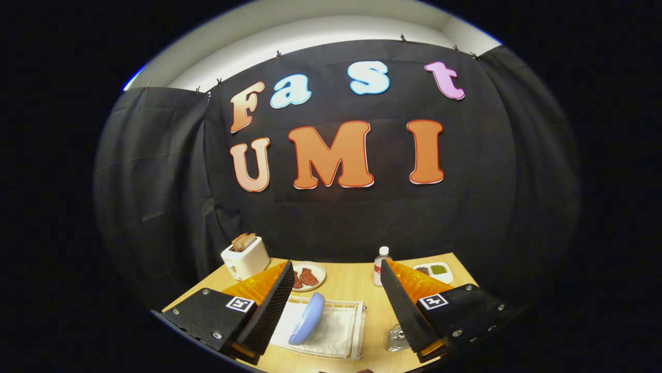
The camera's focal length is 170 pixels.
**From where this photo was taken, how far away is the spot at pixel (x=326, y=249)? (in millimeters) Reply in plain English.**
About 748 millimeters.

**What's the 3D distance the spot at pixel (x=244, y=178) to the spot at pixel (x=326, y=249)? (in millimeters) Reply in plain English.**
~562 millimeters

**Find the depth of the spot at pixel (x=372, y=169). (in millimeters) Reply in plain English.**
About 626 millimeters.

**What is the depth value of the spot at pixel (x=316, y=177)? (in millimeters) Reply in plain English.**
About 683 millimeters.

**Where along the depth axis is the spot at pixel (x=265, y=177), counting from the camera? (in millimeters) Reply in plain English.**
The camera is 734 millimeters from the spot at pixel (x=265, y=177).

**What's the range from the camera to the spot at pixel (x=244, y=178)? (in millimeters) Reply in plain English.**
Looks like 763 millimeters.

